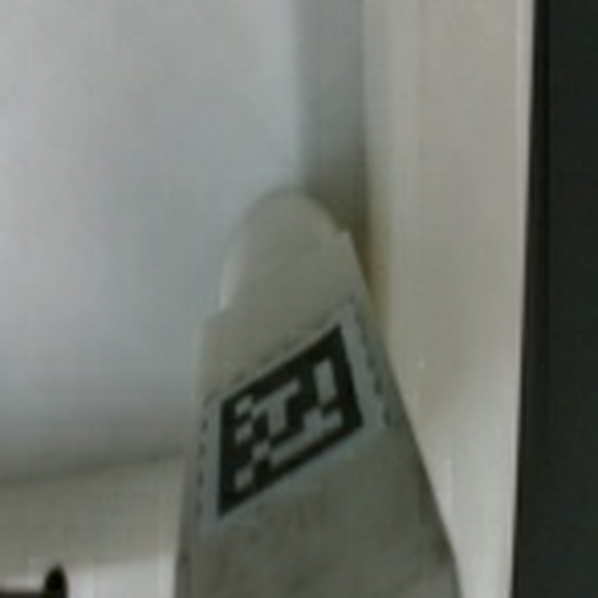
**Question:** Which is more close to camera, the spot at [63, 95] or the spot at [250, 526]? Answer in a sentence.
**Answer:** The spot at [63, 95] and the spot at [250, 526] differ in depth, and the closer of them is the spot at [250, 526].

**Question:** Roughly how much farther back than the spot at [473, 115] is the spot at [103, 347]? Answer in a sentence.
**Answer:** Along the depth axis, the spot at [103, 347] lies beyond the spot at [473, 115] by 2.9 centimetres.

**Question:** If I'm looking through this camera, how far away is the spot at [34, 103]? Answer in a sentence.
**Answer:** The distance between the lens and the spot at [34, 103] is 13.8 centimetres.

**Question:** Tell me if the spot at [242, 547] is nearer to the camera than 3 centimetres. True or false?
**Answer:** False.

